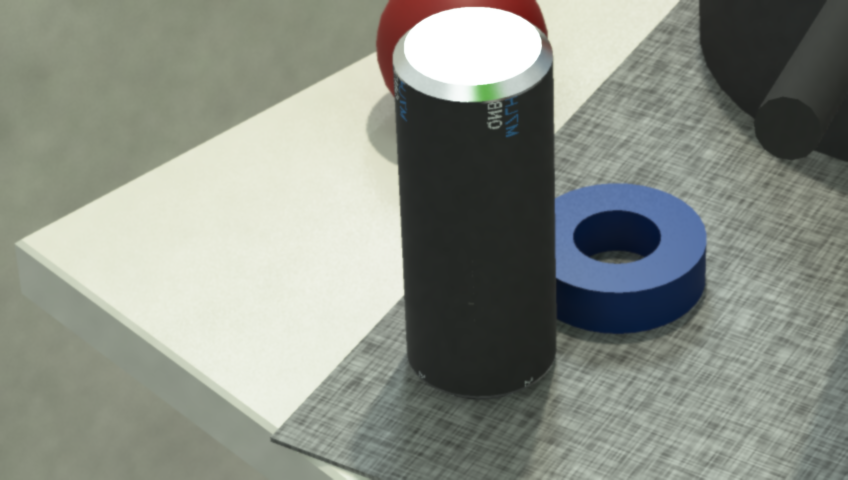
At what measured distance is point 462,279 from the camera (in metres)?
1.085

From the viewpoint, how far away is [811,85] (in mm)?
1019

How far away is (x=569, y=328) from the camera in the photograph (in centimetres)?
115.2

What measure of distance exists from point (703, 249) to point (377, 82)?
187 mm

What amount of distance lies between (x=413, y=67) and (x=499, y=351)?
113 millimetres

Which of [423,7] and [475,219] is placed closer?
[475,219]

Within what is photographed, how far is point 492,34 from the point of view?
106.3 cm

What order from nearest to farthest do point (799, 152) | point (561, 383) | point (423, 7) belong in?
point (799, 152) < point (561, 383) < point (423, 7)

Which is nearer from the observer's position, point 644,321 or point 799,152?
point 799,152

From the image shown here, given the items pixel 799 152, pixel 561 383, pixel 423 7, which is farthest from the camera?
pixel 423 7

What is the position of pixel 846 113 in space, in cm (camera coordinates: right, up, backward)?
(15.9, 4.8, -121.2)

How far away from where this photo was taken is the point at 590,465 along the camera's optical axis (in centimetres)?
109.3

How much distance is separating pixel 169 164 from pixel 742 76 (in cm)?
22.5

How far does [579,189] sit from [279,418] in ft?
0.490

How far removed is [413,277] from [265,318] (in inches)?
3.40

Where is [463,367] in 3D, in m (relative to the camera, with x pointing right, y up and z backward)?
(0.014, -0.044, -1.109)

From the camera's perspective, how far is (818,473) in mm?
1086

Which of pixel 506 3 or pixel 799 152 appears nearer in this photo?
pixel 799 152

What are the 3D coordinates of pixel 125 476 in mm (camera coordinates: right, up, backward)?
(-138, -109, -1483)

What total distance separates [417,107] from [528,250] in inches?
2.72

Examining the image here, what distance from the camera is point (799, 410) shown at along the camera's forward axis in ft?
3.648

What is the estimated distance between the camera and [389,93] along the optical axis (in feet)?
4.185

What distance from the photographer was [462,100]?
1.040 meters
